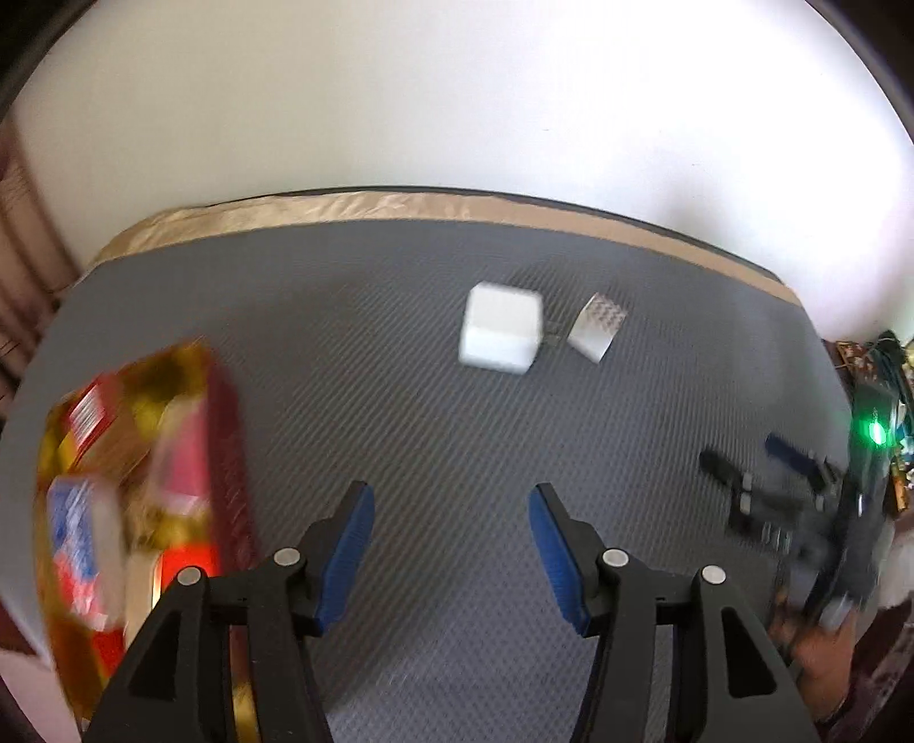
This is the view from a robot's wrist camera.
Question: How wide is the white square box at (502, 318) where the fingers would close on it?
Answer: ~5.4 centimeters

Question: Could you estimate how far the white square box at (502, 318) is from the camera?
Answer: ~23.7 centimeters

